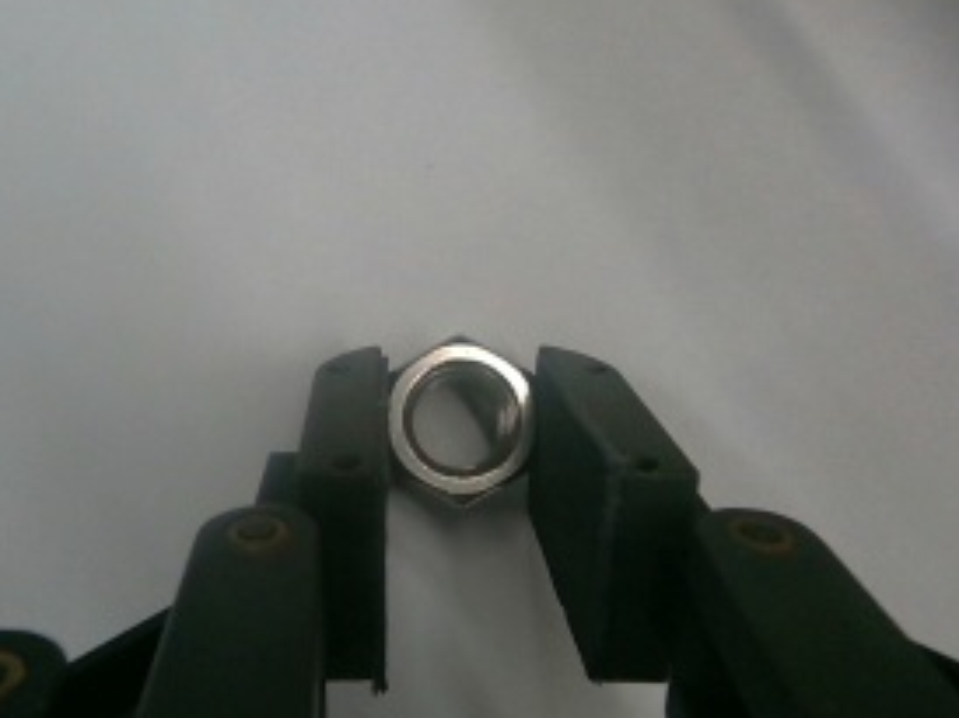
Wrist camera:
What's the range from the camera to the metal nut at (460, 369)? 9.3 centimetres
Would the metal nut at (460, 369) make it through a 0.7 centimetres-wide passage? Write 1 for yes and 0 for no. 0
